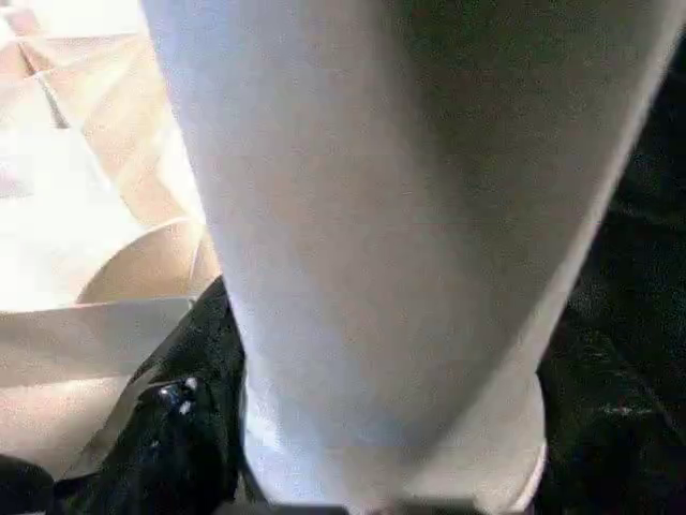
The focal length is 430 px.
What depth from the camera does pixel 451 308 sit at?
5.2 cm

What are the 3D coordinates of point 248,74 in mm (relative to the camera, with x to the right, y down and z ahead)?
(-9, -17, 39)

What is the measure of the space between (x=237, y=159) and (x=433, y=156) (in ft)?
0.067

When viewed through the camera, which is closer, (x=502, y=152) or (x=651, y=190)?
(x=502, y=152)

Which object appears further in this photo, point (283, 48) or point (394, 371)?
point (394, 371)

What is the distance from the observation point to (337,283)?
51 mm

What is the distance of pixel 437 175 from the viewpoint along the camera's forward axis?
1.68 inches

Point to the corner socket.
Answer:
[139,263]

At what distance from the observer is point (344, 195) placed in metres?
0.045

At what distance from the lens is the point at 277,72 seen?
0.127ft

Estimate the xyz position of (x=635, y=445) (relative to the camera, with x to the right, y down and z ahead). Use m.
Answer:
(0.042, 0.027, 0.061)

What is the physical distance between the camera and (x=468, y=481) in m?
0.072

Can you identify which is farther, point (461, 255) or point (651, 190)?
point (651, 190)

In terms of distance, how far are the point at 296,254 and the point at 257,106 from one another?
0.017 meters

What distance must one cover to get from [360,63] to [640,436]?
0.064m

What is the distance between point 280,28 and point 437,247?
2.7 cm

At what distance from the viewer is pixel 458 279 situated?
0.050 metres

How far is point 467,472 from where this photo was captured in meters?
0.072
